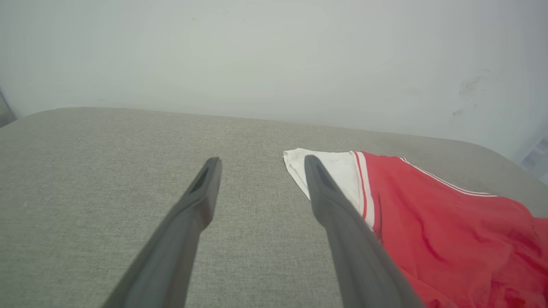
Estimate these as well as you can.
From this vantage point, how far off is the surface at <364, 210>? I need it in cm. The surface at <364, 210> sits about 25.2 cm away.
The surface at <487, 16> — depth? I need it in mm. Depth: 532 mm.
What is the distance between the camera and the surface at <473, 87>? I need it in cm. Around 64.4 cm.
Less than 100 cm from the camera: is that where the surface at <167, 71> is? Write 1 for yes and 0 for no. 1
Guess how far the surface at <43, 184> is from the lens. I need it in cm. 22.8 cm from the camera.
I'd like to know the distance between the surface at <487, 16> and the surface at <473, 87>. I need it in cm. Close to 20.9 cm.
